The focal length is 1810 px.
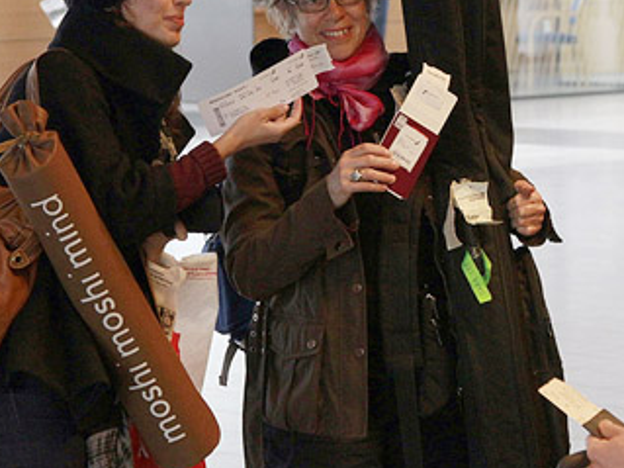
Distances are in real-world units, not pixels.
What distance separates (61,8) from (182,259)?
34.8 feet

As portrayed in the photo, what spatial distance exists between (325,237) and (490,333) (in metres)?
0.32

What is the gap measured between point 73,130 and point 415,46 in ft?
1.86

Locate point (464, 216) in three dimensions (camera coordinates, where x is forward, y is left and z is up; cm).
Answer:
(295, -25, 3)

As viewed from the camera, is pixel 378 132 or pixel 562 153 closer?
pixel 378 132

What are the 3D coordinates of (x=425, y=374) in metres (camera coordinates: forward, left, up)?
(3.02, -0.19, -0.23)

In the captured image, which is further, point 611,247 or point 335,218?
point 611,247

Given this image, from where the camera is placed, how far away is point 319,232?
292 cm

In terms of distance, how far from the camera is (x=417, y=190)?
3.03m

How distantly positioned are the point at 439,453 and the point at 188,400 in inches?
17.8

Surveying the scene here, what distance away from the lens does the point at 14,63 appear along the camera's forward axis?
16368 millimetres

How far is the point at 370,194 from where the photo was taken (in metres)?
3.09

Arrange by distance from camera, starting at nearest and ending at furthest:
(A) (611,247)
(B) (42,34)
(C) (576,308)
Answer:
(C) (576,308) → (A) (611,247) → (B) (42,34)

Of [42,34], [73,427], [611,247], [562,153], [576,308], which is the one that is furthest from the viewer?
[42,34]

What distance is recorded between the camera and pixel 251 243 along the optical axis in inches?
118

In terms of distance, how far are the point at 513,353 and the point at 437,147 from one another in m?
0.37

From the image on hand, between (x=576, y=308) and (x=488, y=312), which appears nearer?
(x=488, y=312)

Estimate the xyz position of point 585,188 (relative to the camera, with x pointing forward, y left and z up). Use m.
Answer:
(11.75, -1.78, 0.29)

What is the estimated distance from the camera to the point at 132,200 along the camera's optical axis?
114 inches

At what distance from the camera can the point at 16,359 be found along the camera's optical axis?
282 centimetres

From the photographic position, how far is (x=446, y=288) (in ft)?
9.90

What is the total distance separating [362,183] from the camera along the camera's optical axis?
287cm

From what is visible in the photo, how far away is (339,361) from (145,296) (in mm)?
342
